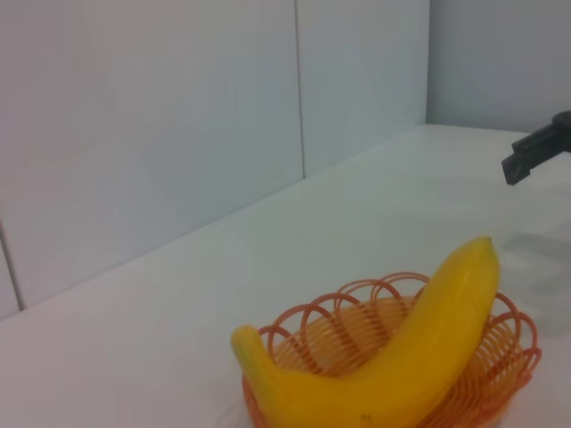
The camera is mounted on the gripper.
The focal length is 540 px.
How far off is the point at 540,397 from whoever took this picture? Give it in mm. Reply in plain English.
From the viewpoint of this photo, the point at 540,397 is 320 mm away.
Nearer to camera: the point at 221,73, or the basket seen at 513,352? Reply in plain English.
Comparing the point at 221,73 with the basket seen at 513,352, the nearer to the camera is the basket seen at 513,352.
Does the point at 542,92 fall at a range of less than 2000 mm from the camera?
Yes
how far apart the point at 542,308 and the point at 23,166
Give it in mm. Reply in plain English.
The point at 542,308 and the point at 23,166 sit about 397 mm from each other.
